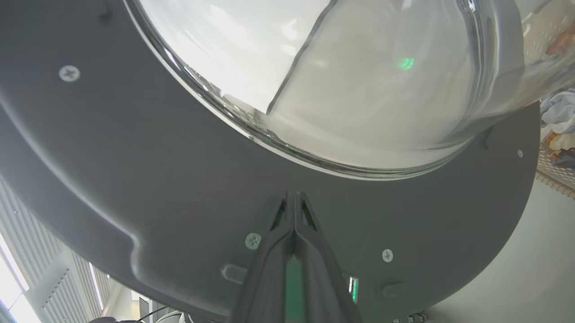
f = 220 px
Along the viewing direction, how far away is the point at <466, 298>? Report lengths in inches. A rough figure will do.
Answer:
17 in.
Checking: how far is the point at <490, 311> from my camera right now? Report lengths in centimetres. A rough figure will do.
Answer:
39 cm.
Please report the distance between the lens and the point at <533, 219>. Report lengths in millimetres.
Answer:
363 mm.
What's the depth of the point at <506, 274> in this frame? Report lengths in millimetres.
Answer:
384 mm.
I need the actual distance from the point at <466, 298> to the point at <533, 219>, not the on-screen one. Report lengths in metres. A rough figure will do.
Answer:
0.20 m.
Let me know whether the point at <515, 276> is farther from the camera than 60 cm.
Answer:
No.
